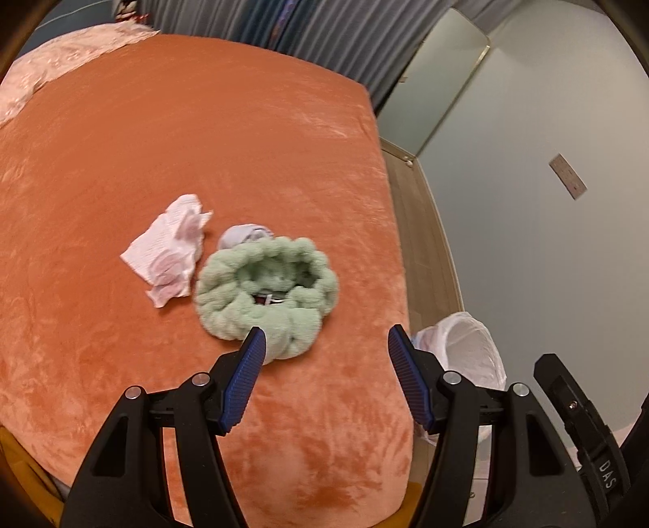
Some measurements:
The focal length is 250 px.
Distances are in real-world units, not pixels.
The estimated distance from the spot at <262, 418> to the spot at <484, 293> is 1212 mm.
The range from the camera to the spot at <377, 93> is 1574 mm.
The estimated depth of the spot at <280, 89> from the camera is 692 mm.
